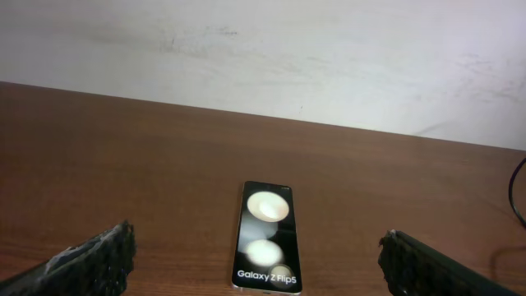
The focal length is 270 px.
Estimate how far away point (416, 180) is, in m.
0.486
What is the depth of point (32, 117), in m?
0.463
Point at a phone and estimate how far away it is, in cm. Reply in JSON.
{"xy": [265, 271], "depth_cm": 27.5}
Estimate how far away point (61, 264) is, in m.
0.065
